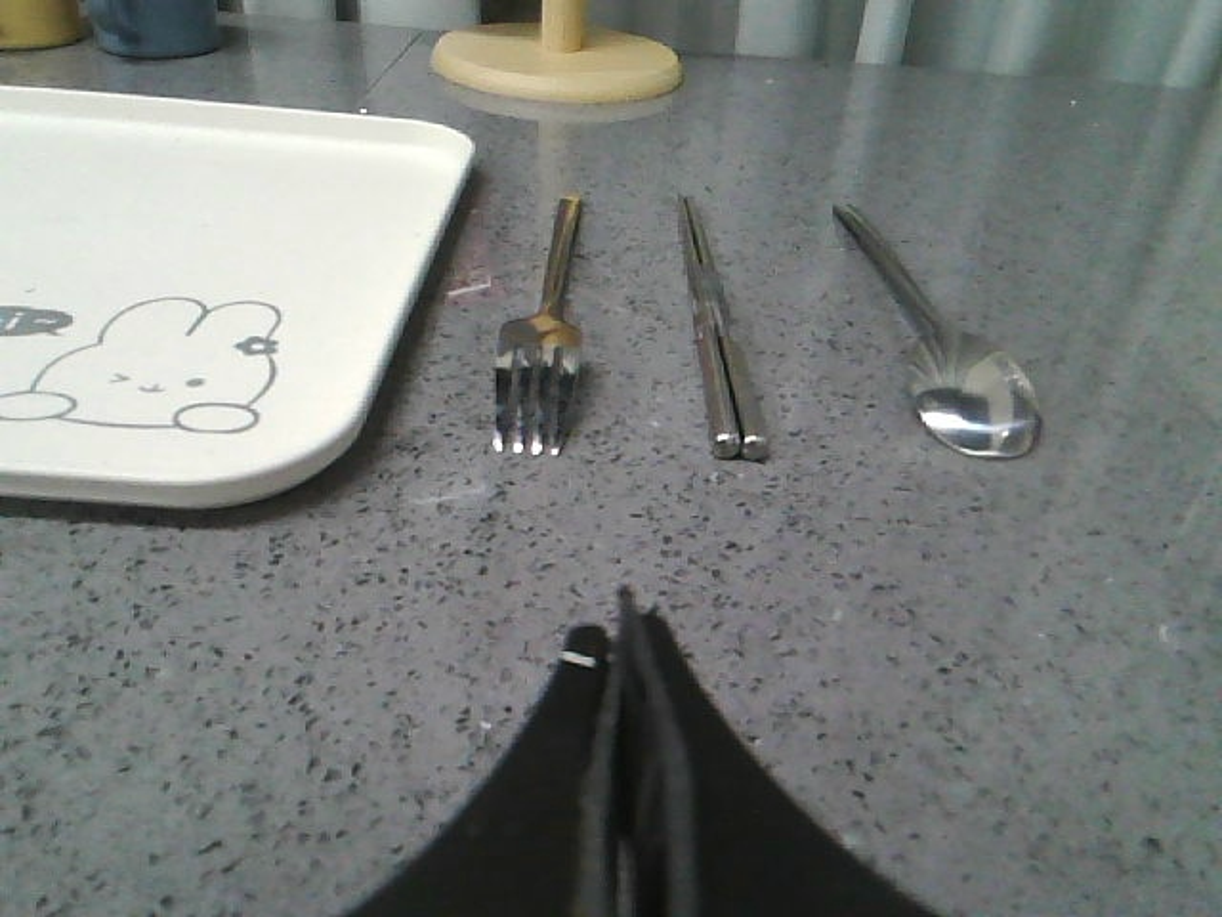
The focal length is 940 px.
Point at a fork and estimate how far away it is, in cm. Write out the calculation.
Location: (541, 346)
Edge pixels: (503, 326), (573, 326)
Apparent size = 573 - 503 = 70 px
Actual size ≈ 2.0 cm
Depth = focal length * actual size / apparent size = 940 * 2.0 / 70 = 26.9 cm
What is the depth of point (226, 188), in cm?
36.9
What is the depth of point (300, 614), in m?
0.189
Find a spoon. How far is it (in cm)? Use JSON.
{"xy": [946, 354], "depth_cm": 29.8}
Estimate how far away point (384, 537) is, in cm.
21.0
